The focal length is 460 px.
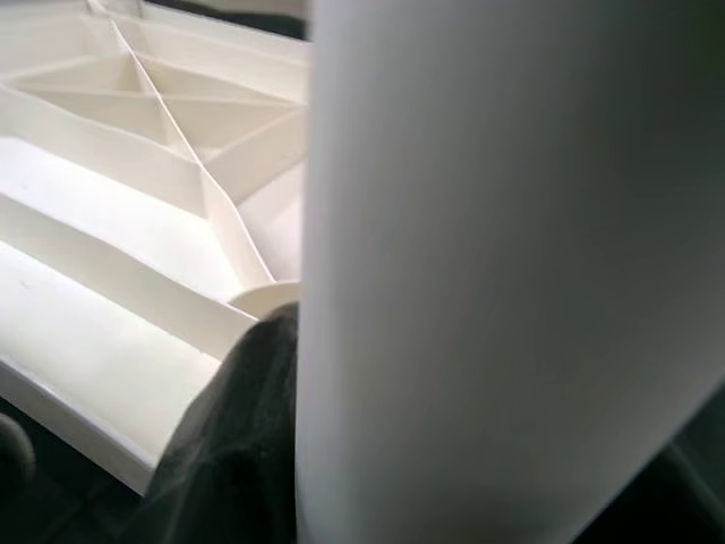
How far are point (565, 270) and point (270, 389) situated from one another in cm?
4.0

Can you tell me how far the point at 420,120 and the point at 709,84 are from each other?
0.083 ft

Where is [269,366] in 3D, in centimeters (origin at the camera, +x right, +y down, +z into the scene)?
(-1.3, 1.4, 6.4)

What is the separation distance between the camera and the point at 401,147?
0.151 ft

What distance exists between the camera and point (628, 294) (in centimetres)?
4.9

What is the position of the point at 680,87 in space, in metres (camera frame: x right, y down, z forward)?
(0.028, -0.016, 0.040)

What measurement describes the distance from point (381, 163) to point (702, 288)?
0.123 feet

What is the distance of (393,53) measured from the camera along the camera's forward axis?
0.141ft

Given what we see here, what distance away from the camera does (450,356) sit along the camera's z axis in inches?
2.10

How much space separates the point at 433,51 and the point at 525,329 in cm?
3.1

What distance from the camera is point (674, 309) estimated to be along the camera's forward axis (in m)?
0.05

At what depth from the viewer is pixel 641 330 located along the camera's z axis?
0.168ft

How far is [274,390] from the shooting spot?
0.06m

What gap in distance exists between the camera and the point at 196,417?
60mm

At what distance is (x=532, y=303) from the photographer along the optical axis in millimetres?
50

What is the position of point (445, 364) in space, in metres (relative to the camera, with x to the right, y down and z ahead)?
(0.010, 0.011, 0.054)

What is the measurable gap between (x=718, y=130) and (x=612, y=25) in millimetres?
14
